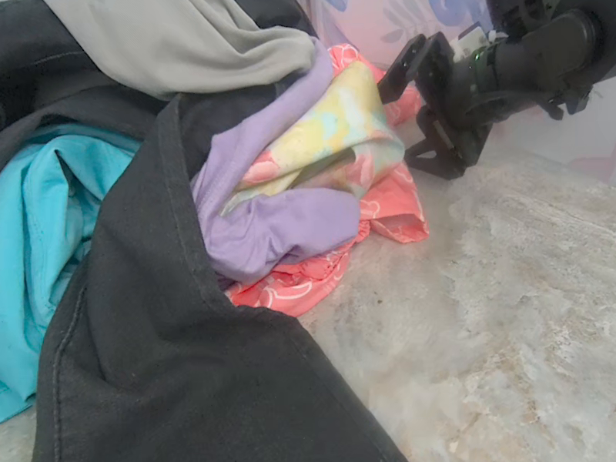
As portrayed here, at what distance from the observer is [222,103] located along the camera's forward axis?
39.0 cm

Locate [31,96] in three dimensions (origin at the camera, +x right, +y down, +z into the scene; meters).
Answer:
(-0.208, -0.096, 0.437)

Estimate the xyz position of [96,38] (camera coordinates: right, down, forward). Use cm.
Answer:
(-13.9, -12.1, 37.9)

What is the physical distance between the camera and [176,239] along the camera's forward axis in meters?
0.345

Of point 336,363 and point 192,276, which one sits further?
point 336,363

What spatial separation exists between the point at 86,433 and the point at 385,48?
1.950 feet

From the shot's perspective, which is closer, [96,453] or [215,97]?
[96,453]

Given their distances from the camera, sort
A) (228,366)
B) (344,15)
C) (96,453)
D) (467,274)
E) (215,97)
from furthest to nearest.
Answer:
(344,15)
(467,274)
(215,97)
(228,366)
(96,453)

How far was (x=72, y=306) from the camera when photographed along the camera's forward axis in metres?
0.357

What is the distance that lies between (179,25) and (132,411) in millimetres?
241

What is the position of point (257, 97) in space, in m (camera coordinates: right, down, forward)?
(-0.034, -0.092, 0.396)

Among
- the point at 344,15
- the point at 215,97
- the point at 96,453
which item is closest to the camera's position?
the point at 96,453

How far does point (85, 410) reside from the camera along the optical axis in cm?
32.0

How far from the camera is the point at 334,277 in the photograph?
431 mm

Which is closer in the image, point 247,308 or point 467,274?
point 247,308

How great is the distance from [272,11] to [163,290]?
23.5cm

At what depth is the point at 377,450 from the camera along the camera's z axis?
1.044 feet

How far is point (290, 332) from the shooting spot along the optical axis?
0.372 meters

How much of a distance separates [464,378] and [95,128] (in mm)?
318

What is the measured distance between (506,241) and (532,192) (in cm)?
8.3

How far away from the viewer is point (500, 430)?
32.1 cm

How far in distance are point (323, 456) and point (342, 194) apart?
0.566ft

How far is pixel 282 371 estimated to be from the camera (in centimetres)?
36.0
